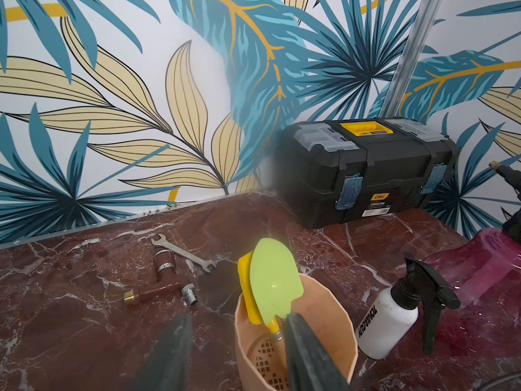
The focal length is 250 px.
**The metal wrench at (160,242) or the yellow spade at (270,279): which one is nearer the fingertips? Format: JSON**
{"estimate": "yellow spade"}

